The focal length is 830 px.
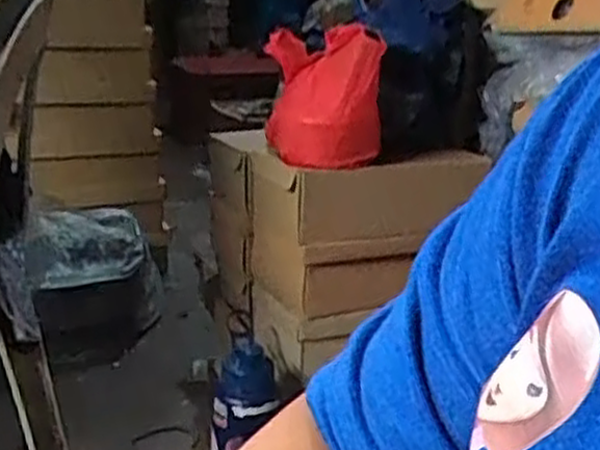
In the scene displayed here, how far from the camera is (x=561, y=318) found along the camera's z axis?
0.692 feet

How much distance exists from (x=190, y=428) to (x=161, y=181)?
0.749 metres

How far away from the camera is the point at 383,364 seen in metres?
0.305

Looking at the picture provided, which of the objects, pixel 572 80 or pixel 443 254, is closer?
pixel 572 80

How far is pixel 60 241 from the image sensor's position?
1648 mm

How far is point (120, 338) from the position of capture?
1616mm

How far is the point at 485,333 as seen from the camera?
9.85 inches

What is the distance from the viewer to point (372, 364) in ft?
1.031

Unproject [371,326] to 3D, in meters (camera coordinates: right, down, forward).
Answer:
(0.030, 0.042, 0.341)

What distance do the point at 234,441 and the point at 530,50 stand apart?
2.197 feet

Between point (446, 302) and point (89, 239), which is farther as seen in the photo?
point (89, 239)

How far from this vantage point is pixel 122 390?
1501mm

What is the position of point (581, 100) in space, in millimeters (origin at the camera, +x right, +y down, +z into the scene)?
(81, -36, 235)

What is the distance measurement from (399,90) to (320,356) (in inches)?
15.25

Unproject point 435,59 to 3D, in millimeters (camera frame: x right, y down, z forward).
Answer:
(192, -235, 1169)

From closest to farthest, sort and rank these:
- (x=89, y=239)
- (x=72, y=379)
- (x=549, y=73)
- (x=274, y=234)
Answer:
(x=549, y=73), (x=274, y=234), (x=72, y=379), (x=89, y=239)

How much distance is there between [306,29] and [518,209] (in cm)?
248.4

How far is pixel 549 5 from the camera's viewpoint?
1047mm

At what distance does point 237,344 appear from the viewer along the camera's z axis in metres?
1.098

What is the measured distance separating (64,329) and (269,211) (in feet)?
1.872

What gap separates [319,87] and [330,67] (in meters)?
0.030

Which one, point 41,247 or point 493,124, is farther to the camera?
point 41,247

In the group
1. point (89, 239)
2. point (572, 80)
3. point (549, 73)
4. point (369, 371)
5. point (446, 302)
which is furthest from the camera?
point (89, 239)
